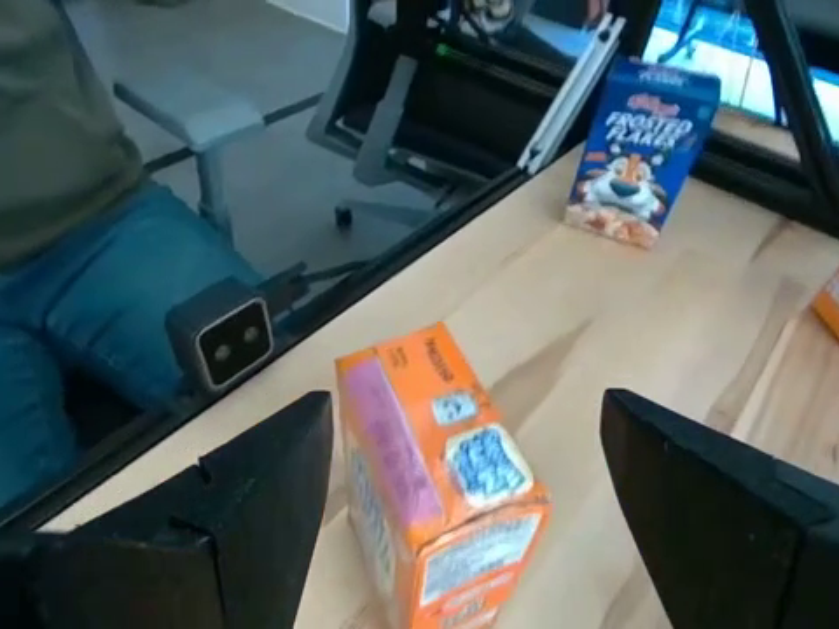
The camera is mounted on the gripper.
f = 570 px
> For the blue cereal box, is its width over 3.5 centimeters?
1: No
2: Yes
2: Yes
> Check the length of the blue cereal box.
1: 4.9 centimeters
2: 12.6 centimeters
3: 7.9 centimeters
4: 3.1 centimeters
2: 12.6 centimeters
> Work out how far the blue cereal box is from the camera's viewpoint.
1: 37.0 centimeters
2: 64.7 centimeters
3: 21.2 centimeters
1: 37.0 centimeters
